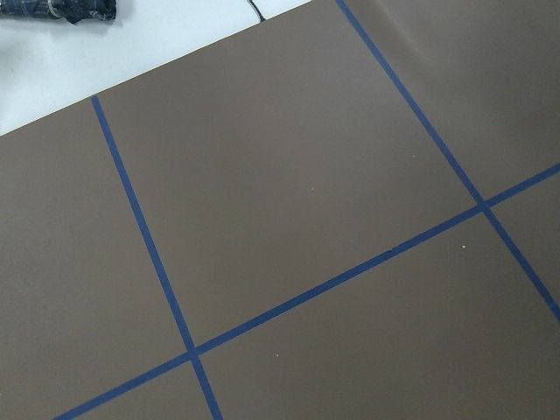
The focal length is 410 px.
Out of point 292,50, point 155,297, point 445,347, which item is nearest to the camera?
point 445,347

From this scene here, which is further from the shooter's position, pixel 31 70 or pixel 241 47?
pixel 31 70

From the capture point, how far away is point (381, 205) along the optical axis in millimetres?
528

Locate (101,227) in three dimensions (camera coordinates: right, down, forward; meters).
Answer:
(-0.239, 0.022, 0.543)

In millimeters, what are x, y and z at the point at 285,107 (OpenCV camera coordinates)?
(8, -150, 583)

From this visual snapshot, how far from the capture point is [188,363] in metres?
0.484

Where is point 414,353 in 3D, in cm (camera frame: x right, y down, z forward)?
(15.6, 16.4, 47.2)

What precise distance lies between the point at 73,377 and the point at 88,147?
0.308 meters

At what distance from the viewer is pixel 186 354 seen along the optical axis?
0.487 metres

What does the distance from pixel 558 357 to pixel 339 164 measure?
13.52 inches

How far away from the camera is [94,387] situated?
0.482 meters

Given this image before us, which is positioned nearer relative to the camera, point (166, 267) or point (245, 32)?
point (166, 267)

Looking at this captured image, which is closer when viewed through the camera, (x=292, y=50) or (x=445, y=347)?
(x=445, y=347)

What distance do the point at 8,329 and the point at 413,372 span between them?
49.9 cm

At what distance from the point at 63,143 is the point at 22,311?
0.237m

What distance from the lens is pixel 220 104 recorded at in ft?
1.938

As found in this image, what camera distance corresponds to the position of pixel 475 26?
0.604 m

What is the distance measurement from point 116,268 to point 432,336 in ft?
1.311

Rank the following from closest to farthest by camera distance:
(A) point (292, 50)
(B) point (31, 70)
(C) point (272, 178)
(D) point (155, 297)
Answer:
(D) point (155, 297) → (C) point (272, 178) → (A) point (292, 50) → (B) point (31, 70)

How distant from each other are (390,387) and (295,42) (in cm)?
49.3

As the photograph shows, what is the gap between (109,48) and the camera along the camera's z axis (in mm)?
759

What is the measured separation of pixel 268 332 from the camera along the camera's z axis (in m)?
0.489

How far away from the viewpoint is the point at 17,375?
0.492 m
